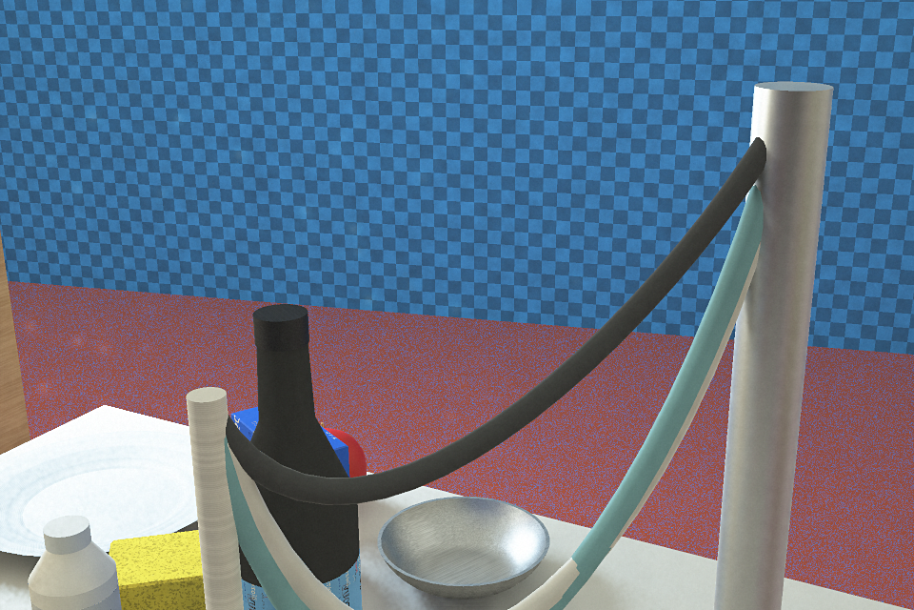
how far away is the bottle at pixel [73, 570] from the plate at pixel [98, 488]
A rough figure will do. 0.3m.
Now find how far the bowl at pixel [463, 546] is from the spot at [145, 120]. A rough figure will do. 3.6m.
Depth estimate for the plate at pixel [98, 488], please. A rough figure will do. 1.0m.
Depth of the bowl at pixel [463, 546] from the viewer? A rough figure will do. 0.9m.
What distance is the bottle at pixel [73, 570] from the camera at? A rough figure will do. 0.7m.
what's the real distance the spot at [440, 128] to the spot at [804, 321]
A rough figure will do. 3.6m.
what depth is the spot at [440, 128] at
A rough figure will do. 3.9m.
